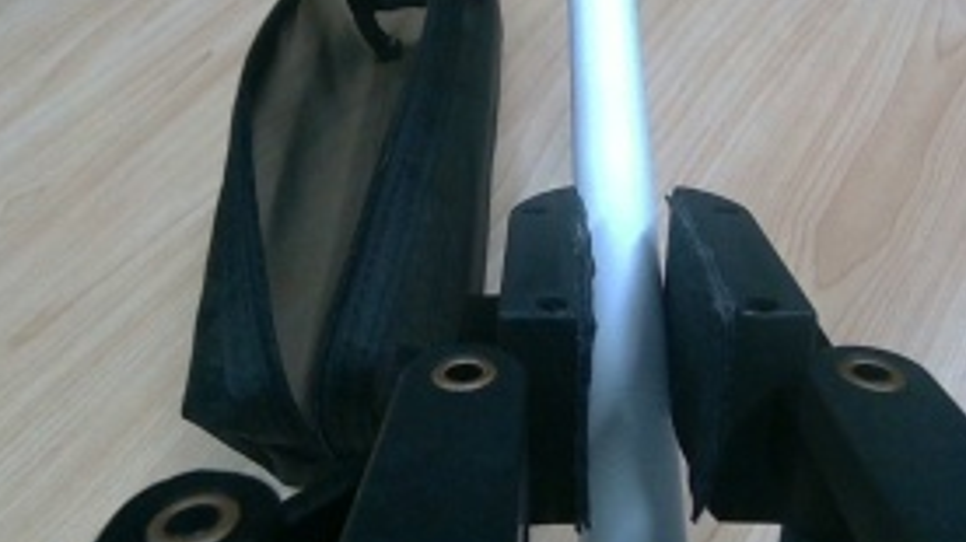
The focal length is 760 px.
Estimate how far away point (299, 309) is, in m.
0.186
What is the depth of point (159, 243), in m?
0.281
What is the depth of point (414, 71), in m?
0.212
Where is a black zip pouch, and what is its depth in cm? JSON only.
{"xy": [344, 274], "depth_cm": 18.1}
